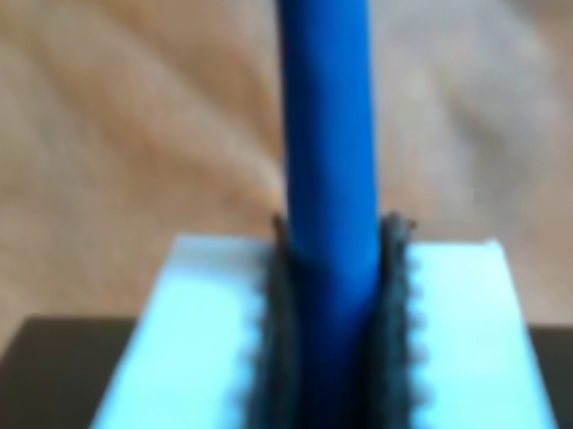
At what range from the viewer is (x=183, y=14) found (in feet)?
0.544

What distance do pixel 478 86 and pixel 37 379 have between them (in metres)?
0.101

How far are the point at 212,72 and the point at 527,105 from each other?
4.6cm

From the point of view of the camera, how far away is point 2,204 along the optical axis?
0.178m

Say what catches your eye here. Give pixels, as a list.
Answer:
- cable (321, 49)

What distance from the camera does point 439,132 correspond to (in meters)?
0.176

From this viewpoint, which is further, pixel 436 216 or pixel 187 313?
pixel 436 216

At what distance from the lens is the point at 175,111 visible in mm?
173

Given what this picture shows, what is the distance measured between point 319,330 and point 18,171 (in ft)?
0.281

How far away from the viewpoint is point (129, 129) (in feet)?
0.571

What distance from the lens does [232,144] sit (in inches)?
6.86

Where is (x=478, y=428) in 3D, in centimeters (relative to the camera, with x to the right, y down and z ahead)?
(1.3, 1.5, 8.1)

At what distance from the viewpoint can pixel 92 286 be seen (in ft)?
0.600

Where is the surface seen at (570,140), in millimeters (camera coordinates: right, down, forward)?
(42, -11, 176)

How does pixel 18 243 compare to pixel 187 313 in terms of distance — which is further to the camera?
pixel 18 243

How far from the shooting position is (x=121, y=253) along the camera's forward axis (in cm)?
18.1

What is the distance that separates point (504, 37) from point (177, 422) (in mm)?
105
